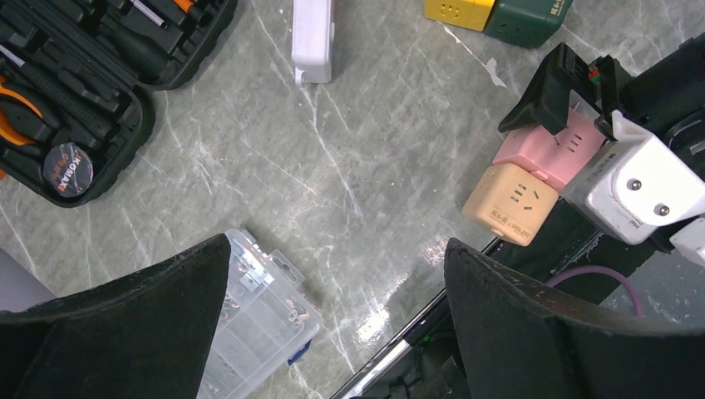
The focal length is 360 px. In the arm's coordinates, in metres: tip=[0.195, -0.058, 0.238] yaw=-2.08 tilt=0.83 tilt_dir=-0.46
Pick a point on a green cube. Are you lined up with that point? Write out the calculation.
Green cube: at (528, 17)
Spot straight below the gripper: (358, 205)
Offset right in the picture ≈ 0.143 m
Offset up in the picture ≈ 0.166 m
Picture right, in the arm's axes = (cos(yaw), sin(yaw)) = (cos(-2.08), sin(-2.08)) = (-0.487, -0.873)
Picture up, in the arm's axes = (-sin(yaw), cos(yaw)) = (0.873, -0.487)
Move = offset right × picture right + offset up × picture up = 0.143 × (-0.487, -0.873) + 0.166 × (0.873, -0.487) = (0.075, -0.206) m
Goal = tip + move = (0.195, -0.058) + (0.075, -0.206) = (0.270, -0.264) m
Distance to move = √(0.075² + (-0.206)²) = 0.219 m
Lined up (within 0.02 m)? 0.219 ≥ 0.02, so no
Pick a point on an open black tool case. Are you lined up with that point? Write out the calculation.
Open black tool case: at (83, 83)
Spot straight below the gripper: (358, 205)
Offset right in the picture ≈ -0.276 m
Offset up in the picture ≈ 0.119 m
Picture right, in the arm's axes = (cos(yaw), sin(yaw)) = (cos(-2.08), sin(-2.08)) = (-0.487, -0.873)
Picture up, in the arm's axes = (-sin(yaw), cos(yaw)) = (0.873, -0.487)
Move = offset right × picture right + offset up × picture up = -0.276 × (-0.487, -0.873) + 0.119 × (0.873, -0.487) = (0.238, 0.183) m
Goal = tip + move = (0.195, -0.058) + (0.238, 0.183) = (0.433, 0.125) m
Distance to move = √(0.238² + 0.183²) = 0.300 m
Lined up (within 0.02 m)? 0.300 ≥ 0.02, so no
